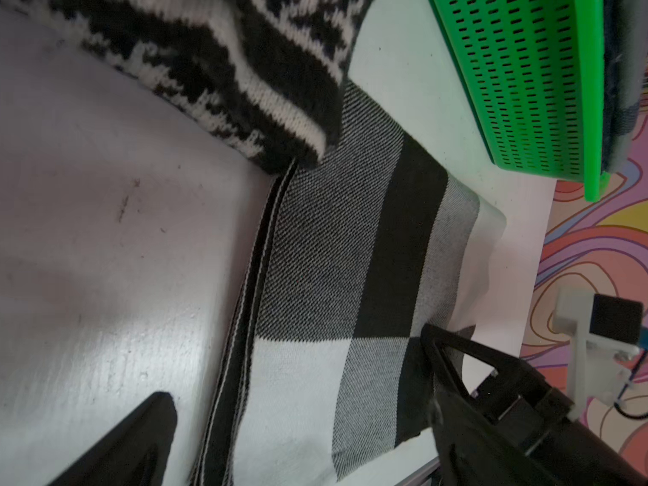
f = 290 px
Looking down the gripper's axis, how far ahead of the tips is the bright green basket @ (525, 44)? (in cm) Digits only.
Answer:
18.2
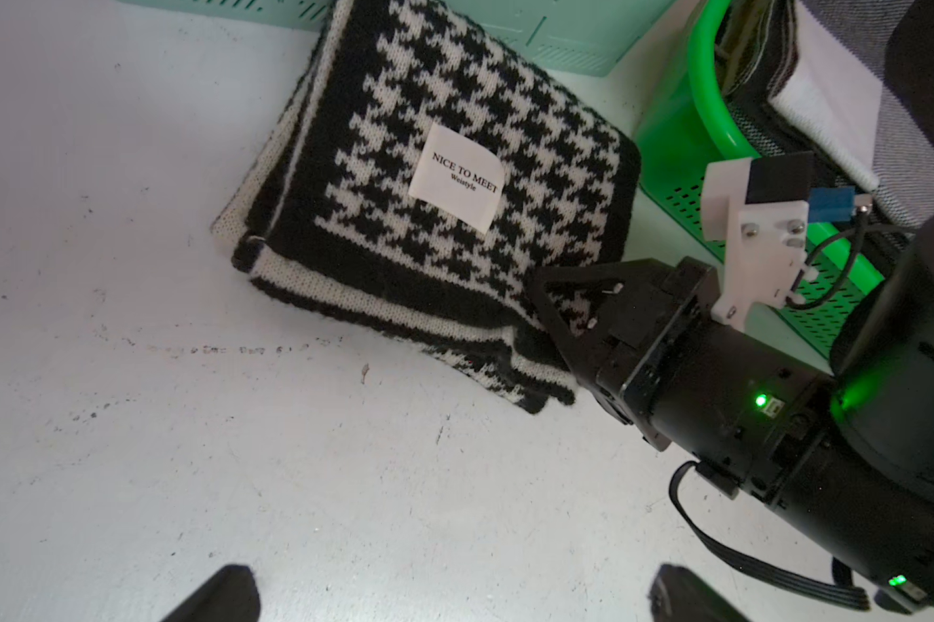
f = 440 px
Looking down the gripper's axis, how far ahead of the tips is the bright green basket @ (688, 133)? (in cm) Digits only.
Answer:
24.6
